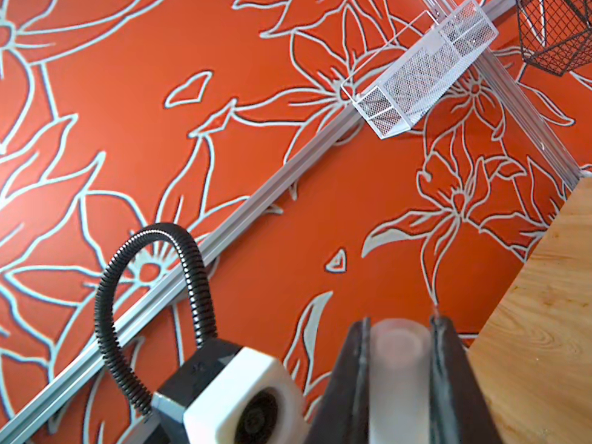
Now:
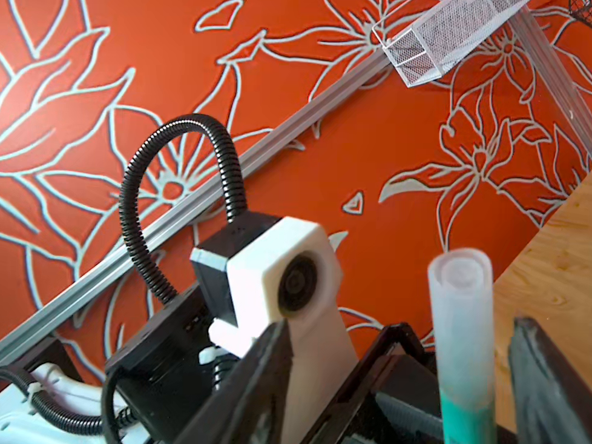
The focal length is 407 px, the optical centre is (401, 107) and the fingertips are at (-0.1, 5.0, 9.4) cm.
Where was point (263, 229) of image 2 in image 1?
[221, 365]
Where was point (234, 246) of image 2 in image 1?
[192, 390]
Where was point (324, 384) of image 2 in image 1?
out of view
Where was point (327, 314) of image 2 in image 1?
[291, 441]
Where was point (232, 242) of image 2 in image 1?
[190, 385]
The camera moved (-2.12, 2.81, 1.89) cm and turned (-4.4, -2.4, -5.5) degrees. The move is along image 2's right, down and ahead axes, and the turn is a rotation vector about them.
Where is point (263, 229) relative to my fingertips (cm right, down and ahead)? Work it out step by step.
In image 1: (221, 365)
Lens distortion: small, but non-square pixels can throw off triangulation
Depth ≈ 15.7 cm
Right of the camera ≈ -5.3 cm
Down from the camera ≈ 4.4 cm
From the fingertips = (right, down, depth) - fingertips = (-5.3, 4.4, 15.7) - (-0.1, 5.0, 9.4) = (-5.2, -0.6, 6.3) cm
If I closed now, would that point be between the fingertips? no
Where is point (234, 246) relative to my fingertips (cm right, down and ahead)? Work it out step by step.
In image 1: (192, 390)
Lens distortion: small, but non-square pixels can throw off triangulation
Depth ≈ 15.0 cm
Right of the camera ≈ -6.1 cm
Down from the camera ≈ 4.8 cm
From the fingertips = (right, down, depth) - fingertips = (-6.1, 4.8, 15.0) - (-0.1, 5.0, 9.4) = (-6.0, -0.2, 5.6) cm
If I closed now, would that point be between the fingertips? no
